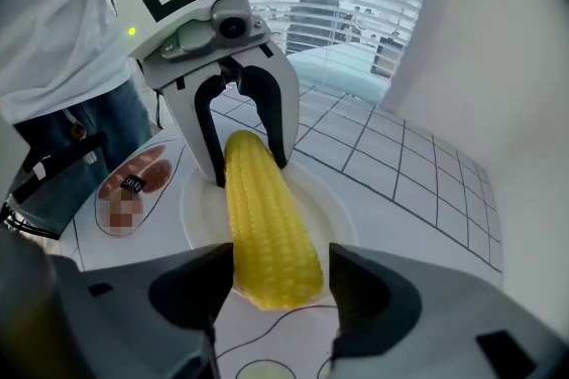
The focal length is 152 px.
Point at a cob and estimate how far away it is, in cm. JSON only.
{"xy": [265, 217], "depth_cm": 8.9}
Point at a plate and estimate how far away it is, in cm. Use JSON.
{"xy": [197, 212], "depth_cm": 13.5}
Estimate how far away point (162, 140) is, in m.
0.207
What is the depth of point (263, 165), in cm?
12.0
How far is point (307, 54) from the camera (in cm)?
36.9
